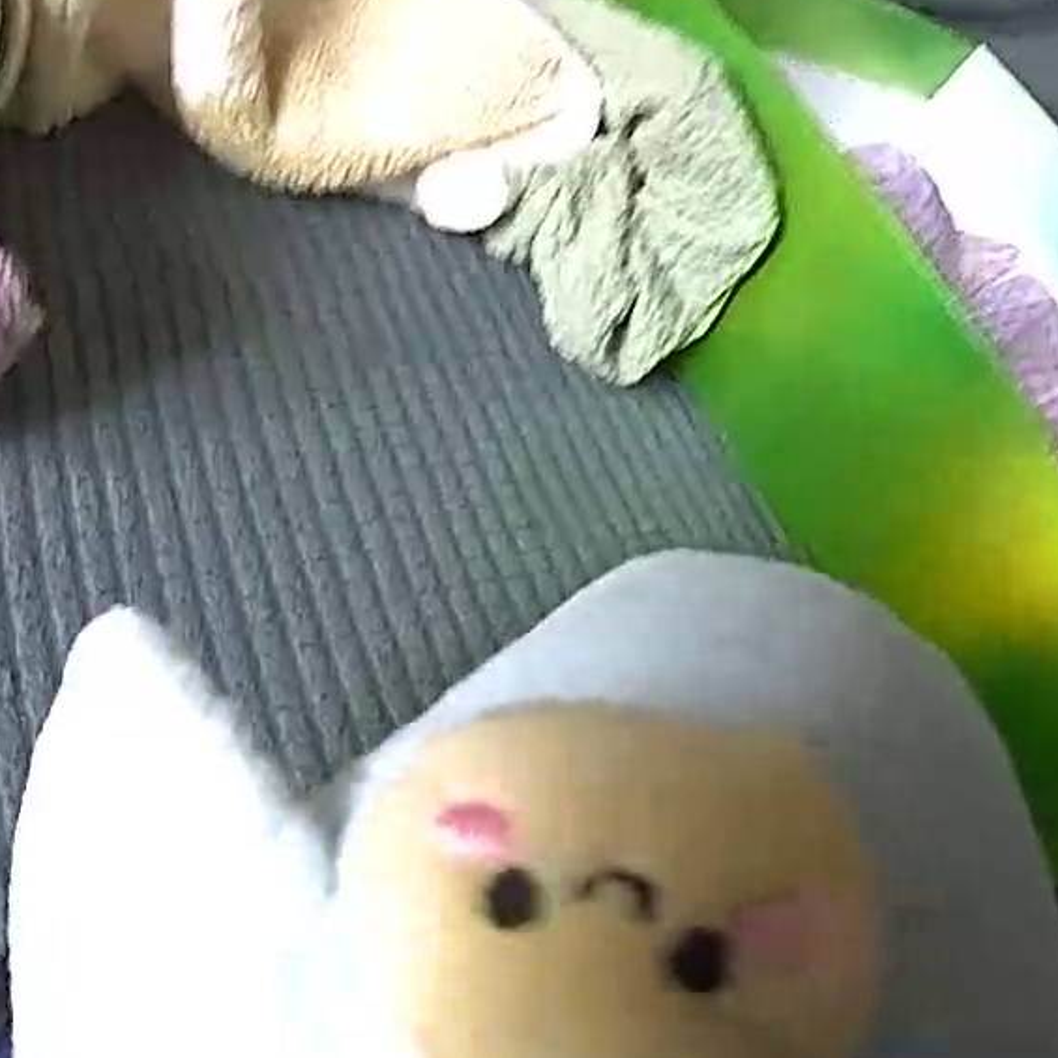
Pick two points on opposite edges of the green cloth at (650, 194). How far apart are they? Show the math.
Actual size ≈ 5.9 cm
Opposite edges: (530, 171), (784, 221)
Size in pixels = √((784 - 530)² + (221 - 171)²) = 259 px
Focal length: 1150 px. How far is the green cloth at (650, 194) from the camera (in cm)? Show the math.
Depth = focal length × actual size / size in pixels = 1150 × 5.9 / 259 = 26.2 cm
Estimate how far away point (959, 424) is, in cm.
22.5
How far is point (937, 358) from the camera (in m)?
0.227
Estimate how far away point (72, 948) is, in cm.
8.4
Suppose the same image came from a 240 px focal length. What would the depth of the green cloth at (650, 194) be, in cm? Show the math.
Depth = focal length × actual size / size in pixels = 240 × 5.9 / 259 = 5.5 cm
